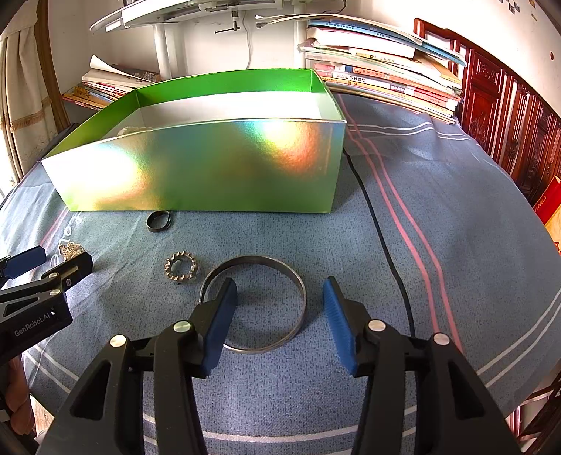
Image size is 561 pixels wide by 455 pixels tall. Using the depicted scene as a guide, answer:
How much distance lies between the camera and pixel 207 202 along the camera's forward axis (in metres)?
0.16

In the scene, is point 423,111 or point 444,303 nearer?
point 444,303

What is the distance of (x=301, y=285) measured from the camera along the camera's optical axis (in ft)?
0.41

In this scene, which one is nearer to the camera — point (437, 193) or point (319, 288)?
point (319, 288)

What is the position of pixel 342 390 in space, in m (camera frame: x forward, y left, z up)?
(0.089, -0.031, -0.081)

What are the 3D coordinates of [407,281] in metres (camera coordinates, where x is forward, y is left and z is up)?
(0.127, -0.082, -0.035)

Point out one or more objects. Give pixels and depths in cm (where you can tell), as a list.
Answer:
- white wall (376,4)
- blue striped cloth (449,192): 18.9 cm

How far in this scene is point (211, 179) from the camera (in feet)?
0.48

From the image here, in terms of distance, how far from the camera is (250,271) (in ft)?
0.45

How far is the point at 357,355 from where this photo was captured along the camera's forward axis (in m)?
0.07

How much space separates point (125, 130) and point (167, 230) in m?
0.16

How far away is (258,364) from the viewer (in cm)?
10.0

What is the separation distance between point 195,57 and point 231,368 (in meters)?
0.69

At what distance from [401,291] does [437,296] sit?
0.096 ft

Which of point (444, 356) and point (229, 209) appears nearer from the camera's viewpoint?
point (444, 356)

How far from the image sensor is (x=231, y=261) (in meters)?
0.14

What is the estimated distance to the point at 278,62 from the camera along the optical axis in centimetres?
48.9

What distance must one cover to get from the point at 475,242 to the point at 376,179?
113 millimetres
